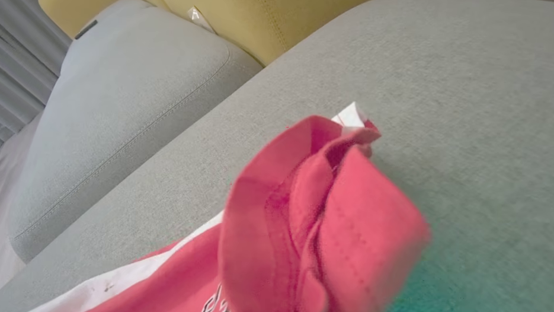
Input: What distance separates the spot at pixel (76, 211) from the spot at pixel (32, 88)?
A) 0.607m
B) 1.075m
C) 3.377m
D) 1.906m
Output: C
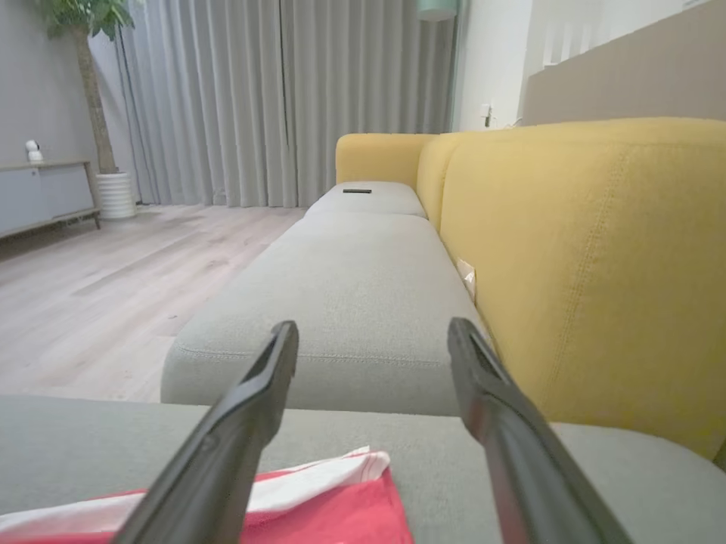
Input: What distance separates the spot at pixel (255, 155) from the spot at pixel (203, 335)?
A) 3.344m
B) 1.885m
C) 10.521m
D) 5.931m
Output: A
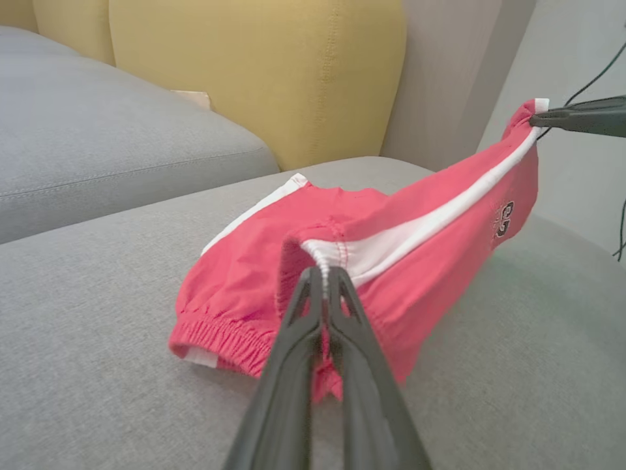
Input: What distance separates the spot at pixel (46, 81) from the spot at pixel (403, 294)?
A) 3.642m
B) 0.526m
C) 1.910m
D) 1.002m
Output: D
